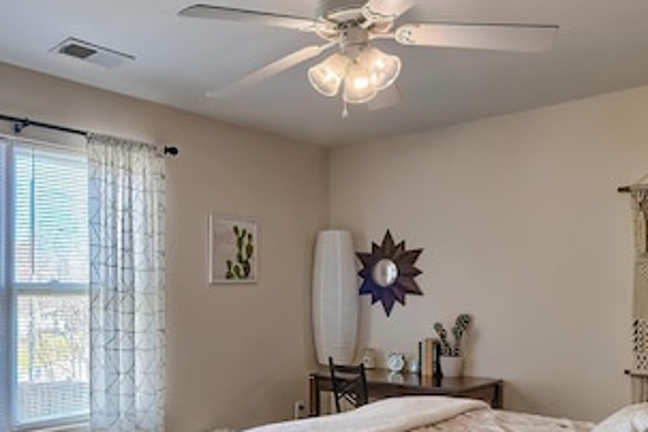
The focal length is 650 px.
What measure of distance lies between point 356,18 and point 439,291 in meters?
2.65

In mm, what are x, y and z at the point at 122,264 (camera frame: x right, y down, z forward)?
(-1106, 264, 3426)

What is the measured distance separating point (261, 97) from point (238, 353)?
1.66 meters

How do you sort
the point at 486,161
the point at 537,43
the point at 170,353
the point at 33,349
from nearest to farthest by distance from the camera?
the point at 537,43
the point at 33,349
the point at 170,353
the point at 486,161

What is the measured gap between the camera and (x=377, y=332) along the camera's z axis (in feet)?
15.7

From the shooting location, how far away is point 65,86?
3354mm

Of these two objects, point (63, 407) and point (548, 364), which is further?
point (548, 364)

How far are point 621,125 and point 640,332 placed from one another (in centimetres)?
115

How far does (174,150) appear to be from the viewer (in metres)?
3.84

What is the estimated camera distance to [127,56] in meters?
3.09

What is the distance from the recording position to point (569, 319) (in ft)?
13.3

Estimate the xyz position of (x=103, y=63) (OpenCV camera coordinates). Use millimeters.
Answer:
(-1093, -750, 3146)

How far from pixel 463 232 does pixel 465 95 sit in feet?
3.17

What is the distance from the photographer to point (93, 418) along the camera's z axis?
3217 mm

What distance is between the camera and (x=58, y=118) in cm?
331

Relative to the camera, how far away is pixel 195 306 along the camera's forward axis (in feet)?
13.0

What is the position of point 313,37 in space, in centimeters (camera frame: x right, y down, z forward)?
(-7, -77, 296)

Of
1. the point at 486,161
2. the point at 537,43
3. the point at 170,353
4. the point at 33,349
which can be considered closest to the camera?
the point at 537,43

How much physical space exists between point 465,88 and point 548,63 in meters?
0.47

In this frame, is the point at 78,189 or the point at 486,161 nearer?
the point at 78,189

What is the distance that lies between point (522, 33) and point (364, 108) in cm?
185

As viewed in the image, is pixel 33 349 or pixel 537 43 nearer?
pixel 537 43

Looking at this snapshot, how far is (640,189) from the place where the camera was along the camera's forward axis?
12.9 ft
